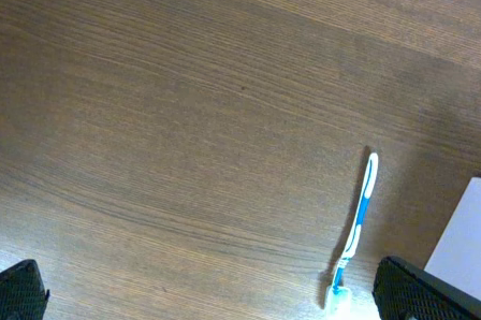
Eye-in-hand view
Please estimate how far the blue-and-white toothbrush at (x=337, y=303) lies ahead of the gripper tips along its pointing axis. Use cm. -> 20.6
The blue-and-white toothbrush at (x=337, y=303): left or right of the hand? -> right
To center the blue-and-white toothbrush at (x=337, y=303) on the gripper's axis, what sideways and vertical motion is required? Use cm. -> right: 14.0 / down: 25.0
